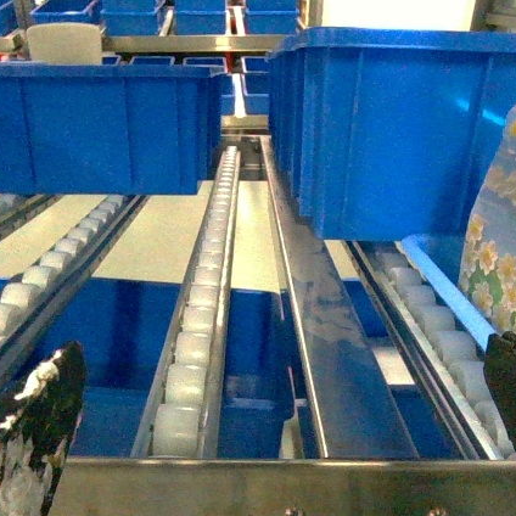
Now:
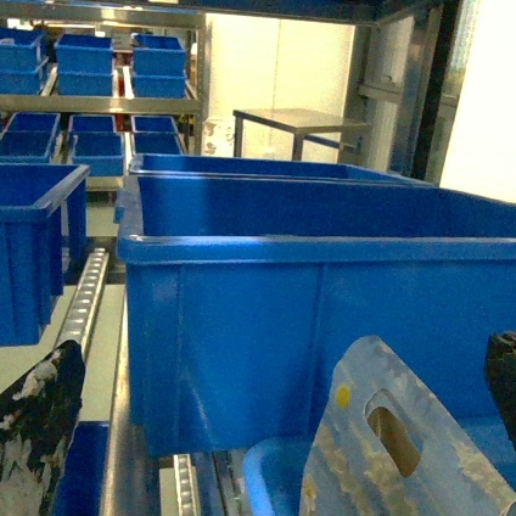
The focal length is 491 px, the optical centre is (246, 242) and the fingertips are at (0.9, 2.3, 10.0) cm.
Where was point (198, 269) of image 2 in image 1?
[375, 57]
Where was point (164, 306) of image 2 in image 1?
[342, 93]
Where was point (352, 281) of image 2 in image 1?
[511, 83]
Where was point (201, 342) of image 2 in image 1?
[371, 132]
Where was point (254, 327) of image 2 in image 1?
[419, 121]
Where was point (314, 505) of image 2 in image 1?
[481, 235]
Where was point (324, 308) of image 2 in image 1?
[484, 109]
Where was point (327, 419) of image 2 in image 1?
[500, 155]
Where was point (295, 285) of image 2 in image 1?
[460, 80]
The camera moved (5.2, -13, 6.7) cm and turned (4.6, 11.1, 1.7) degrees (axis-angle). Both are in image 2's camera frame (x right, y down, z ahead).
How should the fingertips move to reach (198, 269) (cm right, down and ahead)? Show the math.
In image 1: (375, 57)
Lens distortion: small
Without the rotation = (375, 57) rotated by (-4.6, -11.1, -1.7) degrees = (270, 103)
Disparity in y = 103 - 269 = -166 px
Pixels from centre = 103 - 242 = -139 px
Depth = (focal length * move down - pixels from centre * move ahead) / disparity = (491 * (-13) - (-139) * 6.7) / (-166) = (-6383 - (-931.3)) / (-166) = -5451.7 / (-166) = 32.8 cm
Right of the camera = (x - centre x) * depth / focal length = (198 - 246) * 32.8 / 491 = -3.2 cm
Down from the camera = (y - centre y) * depth / focal length = (269 - 242) * 32.8 / 491 = 1.8 cm
Offset = (right, down, depth) - fingertips = (-3.2, 1.8, 32.8) - (0.9, 2.3, 10.0) = (-4.1, -0.5, 22.8) cm
Between the fingers? no
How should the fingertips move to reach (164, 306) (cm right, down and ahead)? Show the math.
In image 1: (342, 93)
Lens distortion: small
Without the rotation = (342, 93) rotated by (-4.6, -11.1, -1.7) degrees = (241, 136)
Disparity in y = 136 - 306 = -170 px
Pixels from centre = 136 - 242 = -106 px
Depth = (focal length * move down - pixels from centre * move ahead) / disparity = (491 * (-13) - (-106) * 6.7) / (-170) = (-6383 - (-710.2)) / (-170) = -5672.8 / (-170) = 33.4 cm
Right of the camera = (x - centre x) * depth / focal length = (164 - 246) * 33.4 / 491 = -5.6 cm
Down from the camera = (y - centre y) * depth / focal length = (306 - 242) * 33.4 / 491 = 4.4 cm
Offset = (right, down, depth) - fingertips = (-5.6, 4.4, 33.4) - (0.9, 2.3, 10.0) = (-6.5, 2.1, 23.4) cm
Between the fingers? no
